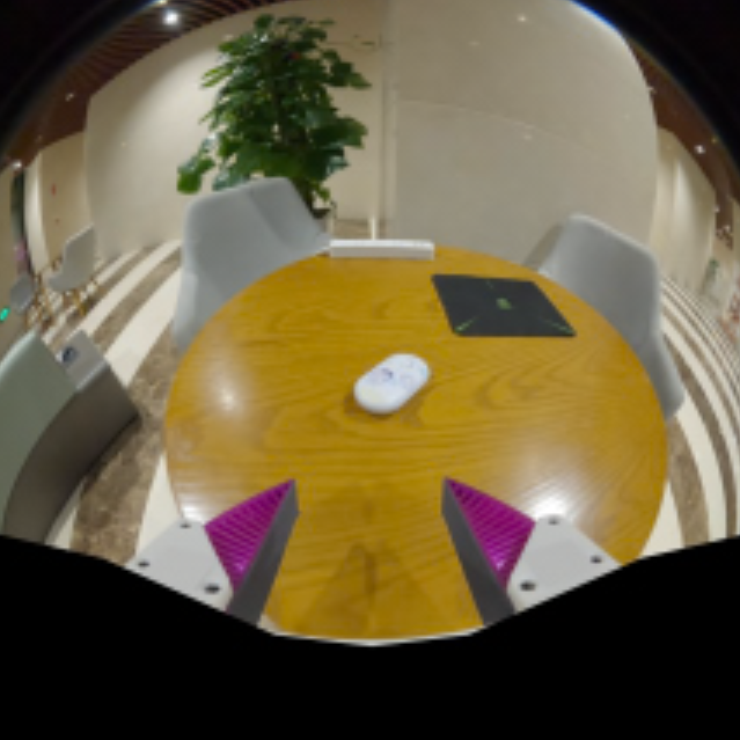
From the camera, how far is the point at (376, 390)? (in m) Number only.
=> 0.341
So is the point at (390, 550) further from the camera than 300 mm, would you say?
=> Nope.
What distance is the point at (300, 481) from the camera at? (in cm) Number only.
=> 28.0
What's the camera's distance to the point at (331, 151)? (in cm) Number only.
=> 118.3
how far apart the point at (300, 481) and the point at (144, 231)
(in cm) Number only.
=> 469.3
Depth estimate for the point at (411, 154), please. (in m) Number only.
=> 0.852
